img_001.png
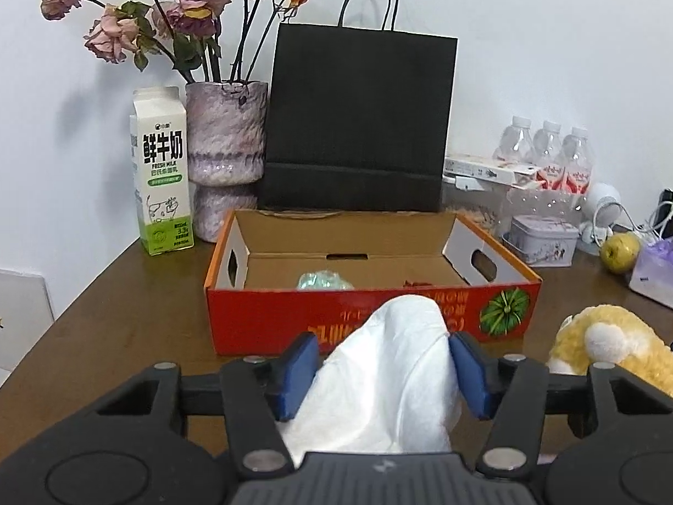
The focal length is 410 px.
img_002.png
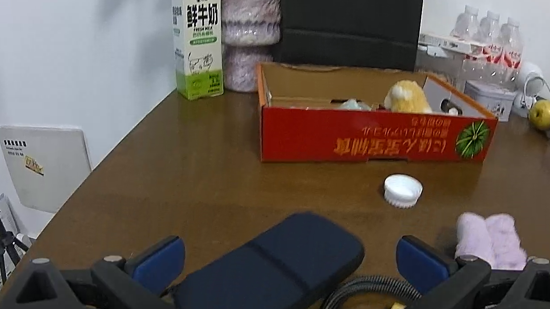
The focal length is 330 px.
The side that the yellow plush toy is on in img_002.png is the right.
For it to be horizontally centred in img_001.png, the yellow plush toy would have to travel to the left.
